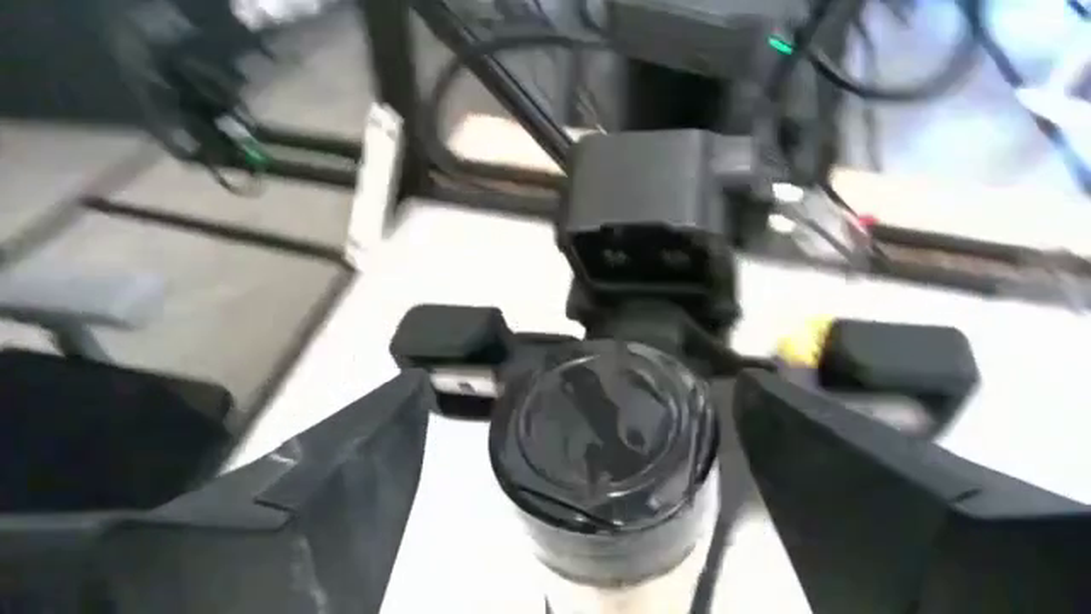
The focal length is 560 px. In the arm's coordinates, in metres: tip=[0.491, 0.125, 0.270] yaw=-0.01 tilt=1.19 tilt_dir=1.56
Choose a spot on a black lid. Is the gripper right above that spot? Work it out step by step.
Black lid: pixel (600, 427)
Where the gripper would land: (593, 432)
Offset right in the image ≈ 0.002 m
Offset up in the image ≈ 0.001 m
Image right, in the arm's axes = (cos(yaw), sin(yaw)) = (cos(-0.01), sin(-0.01)) = (1.000, -0.010)
Image up, in the arm's axes = (-sin(yaw), cos(yaw)) = (0.010, 1.000)
Move = offset right × image right + offset up × image up = 0.002 × (1.000, -0.010) + 0.001 × (0.010, 1.000) = (0.002, 0.001) m
Target = tip + move = (0.491, 0.125) + (0.002, 0.001) = (0.493, 0.126) m
Distance to move = √(0.002² + 0.001²) = 0.002 m
Lined up (within 0.02 m)? 0.002 < 0.02, so yes
